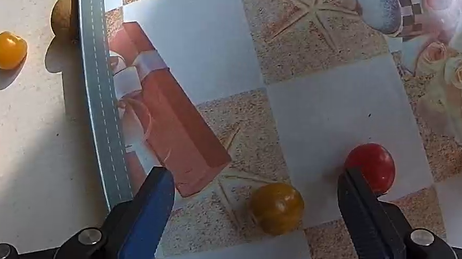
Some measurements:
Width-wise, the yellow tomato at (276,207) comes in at 2.0 centimeters.
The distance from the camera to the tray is 14.1 centimeters.
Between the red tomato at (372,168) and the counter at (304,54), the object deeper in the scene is the counter.
